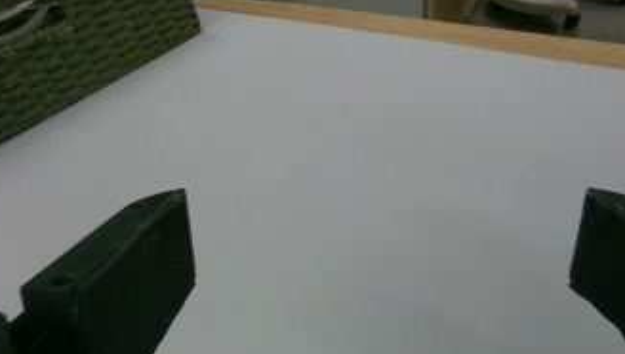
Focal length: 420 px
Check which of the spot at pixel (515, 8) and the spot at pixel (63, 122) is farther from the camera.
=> The spot at pixel (515, 8).
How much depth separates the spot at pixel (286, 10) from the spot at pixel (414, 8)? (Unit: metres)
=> 0.879 m.
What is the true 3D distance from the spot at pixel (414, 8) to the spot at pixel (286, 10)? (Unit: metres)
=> 1.038 m.
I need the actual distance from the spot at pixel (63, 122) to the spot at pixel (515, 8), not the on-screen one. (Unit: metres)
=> 1.759 m.
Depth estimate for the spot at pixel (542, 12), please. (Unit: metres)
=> 1.598 m.
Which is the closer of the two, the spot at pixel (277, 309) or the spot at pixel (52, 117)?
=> The spot at pixel (277, 309).
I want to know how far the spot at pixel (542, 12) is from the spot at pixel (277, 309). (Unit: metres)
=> 1.818 m.
